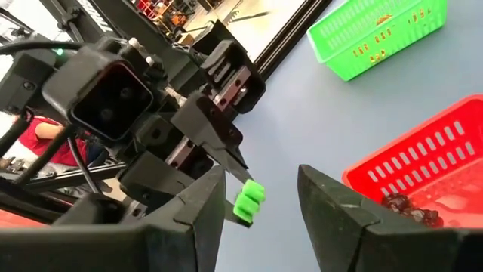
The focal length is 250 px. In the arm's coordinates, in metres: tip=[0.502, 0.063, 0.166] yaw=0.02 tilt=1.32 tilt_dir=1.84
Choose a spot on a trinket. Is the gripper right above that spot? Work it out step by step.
Trinket: pixel (247, 203)
Going straight down, the gripper lands: below the picture
Gap right in the picture ≈ -0.016 m
Gap up in the picture ≈ -0.002 m
Picture right, in the arm's axes = (cos(yaw), sin(yaw)) = (cos(0.02), sin(0.02)) = (1.000, 0.020)
Picture up, in the arm's axes = (-sin(yaw), cos(yaw)) = (-0.020, 1.000)
Move = gap right × picture right + gap up × picture up = -0.016 × (1.000, 0.020) + (-0.002) × (-0.020, 1.000) = (-0.016, -0.002) m
Goal = tip + move = (0.502, 0.063) + (-0.016, -0.002) = (0.486, 0.061) m
Distance to move = √((-0.016)² + (-0.002)²) = 0.016 m
Lined up (within 0.02 m)? 0.016 < 0.02, so yes
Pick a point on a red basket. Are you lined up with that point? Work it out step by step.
Red basket: pixel (408, 205)
Going straight down, the gripper lands: below the picture
Gap right in the picture ≈ 0.031 m
Gap up in the picture ≈ 0.046 m
Picture right, in the arm's axes = (cos(yaw), sin(yaw)) = (cos(0.02), sin(0.02)) = (1.000, 0.020)
Picture up, in the arm's axes = (-sin(yaw), cos(yaw)) = (-0.020, 1.000)
Move = gap right × picture right + gap up × picture up = 0.031 × (1.000, 0.020) + 0.046 × (-0.020, 1.000) = (0.030, 0.047) m
Goal = tip + move = (0.502, 0.063) + (0.030, 0.047) = (0.532, 0.110) m
Distance to move = √(0.030² + 0.047²) = 0.056 m
Lined up (within 0.02 m)? 0.056 ≥ 0.02, so no
